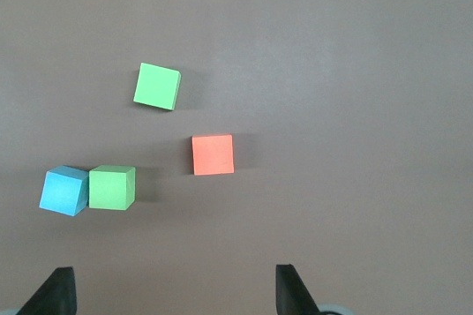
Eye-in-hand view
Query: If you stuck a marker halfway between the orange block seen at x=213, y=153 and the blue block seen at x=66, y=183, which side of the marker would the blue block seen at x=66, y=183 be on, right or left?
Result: left
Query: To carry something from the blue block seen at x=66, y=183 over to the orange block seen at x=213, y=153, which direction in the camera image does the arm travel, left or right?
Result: right
